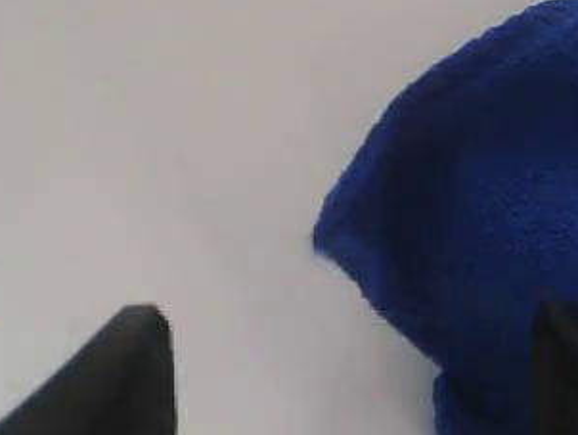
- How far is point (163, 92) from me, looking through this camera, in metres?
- approximately 0.232 m
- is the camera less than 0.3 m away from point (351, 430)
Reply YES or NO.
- YES
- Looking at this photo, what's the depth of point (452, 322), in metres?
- approximately 0.191 m
